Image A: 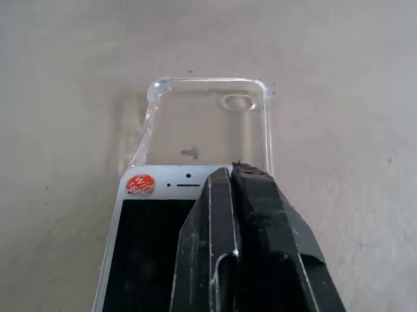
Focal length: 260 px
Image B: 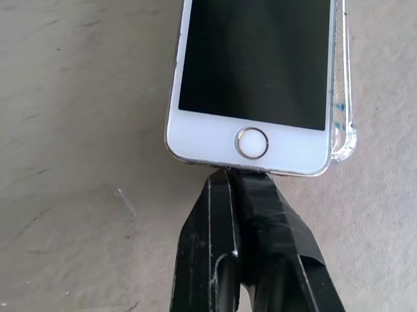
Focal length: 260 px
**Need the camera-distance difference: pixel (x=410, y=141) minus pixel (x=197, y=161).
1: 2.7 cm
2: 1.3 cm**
1

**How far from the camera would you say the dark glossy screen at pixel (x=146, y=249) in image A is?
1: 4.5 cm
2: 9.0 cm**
2

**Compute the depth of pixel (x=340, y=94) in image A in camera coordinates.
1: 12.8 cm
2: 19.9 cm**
1

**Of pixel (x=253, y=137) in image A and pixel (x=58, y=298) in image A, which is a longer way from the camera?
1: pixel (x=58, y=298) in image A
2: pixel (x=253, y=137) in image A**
2

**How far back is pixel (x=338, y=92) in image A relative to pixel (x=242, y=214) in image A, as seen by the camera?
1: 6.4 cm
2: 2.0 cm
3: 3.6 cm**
1

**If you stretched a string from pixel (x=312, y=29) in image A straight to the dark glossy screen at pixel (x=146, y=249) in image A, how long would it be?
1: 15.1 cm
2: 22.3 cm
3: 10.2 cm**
1

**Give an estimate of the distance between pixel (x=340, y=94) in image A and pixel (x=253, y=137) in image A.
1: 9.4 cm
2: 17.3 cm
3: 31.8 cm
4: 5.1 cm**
4

